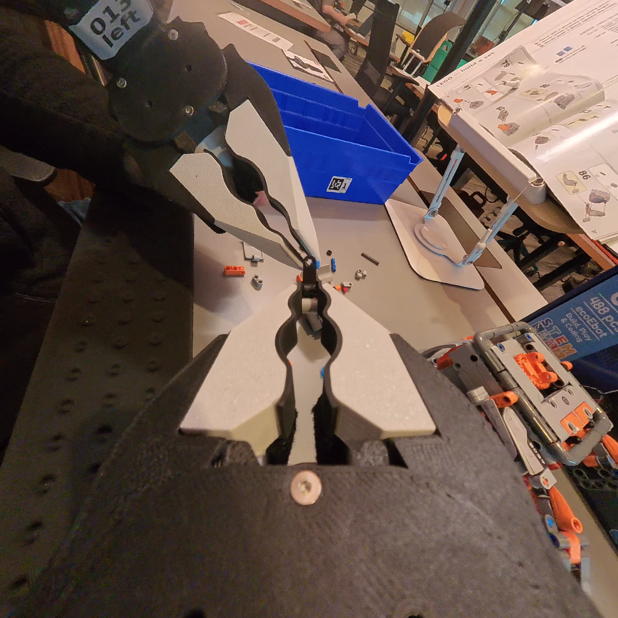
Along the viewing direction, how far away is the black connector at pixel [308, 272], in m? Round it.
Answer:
Roughly 0.14 m from the viewpoint.
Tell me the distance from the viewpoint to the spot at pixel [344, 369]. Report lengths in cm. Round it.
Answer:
About 8 cm from the camera.
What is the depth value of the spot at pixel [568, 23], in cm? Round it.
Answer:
The spot at pixel [568, 23] sits about 41 cm away.
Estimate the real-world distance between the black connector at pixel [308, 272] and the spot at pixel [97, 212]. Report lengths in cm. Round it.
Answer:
About 26 cm.
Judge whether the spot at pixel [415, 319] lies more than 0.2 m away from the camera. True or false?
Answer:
true
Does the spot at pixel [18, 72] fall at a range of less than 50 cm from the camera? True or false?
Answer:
true
